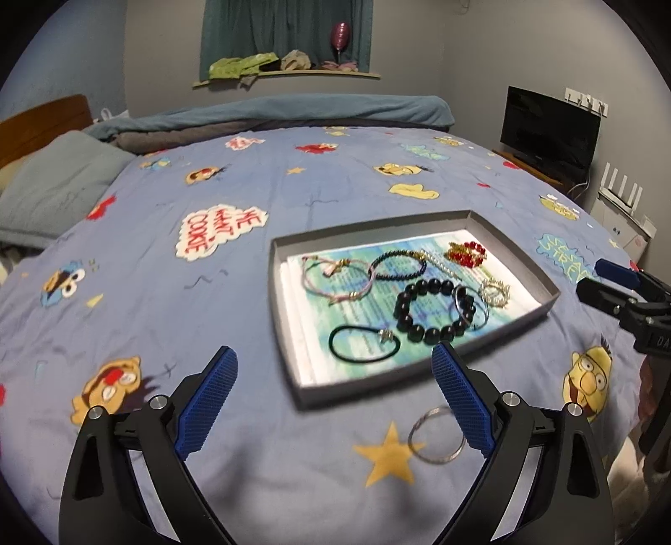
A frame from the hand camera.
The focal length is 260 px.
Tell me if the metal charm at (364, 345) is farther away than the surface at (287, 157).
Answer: no
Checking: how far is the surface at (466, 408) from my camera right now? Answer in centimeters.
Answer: Approximately 7.5 centimeters.
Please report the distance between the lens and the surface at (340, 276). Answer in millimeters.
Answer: Roughly 290 millimeters.
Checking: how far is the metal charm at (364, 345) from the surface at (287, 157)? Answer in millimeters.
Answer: I get 591 millimeters.
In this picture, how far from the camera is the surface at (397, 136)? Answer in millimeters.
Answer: I'd say 889 millimeters.
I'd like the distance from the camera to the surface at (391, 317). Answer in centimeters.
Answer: It's 24.4 centimeters away.
